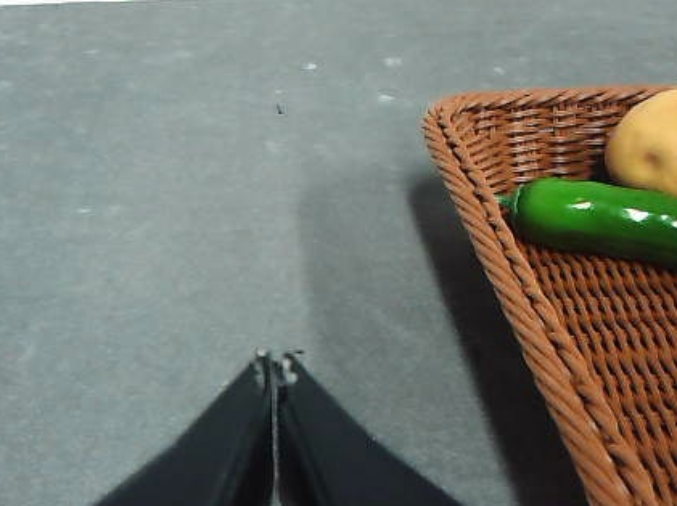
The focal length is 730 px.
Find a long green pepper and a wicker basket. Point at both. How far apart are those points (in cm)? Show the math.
Long green pepper: pixel (592, 217), depth ≈ 32.4 cm
Wicker basket: pixel (653, 362), depth ≈ 28.0 cm
Difference in the image plane ≈ 5.6 cm
Depth difference = 32.4 − 28.0 = 4.4 cm
Total distance = √(difference in the image plane² + depth difference²) = √(5.6² + 4.4²) = 7.1 cm
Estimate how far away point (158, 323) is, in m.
0.326
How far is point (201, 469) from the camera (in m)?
0.088
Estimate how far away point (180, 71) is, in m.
0.573
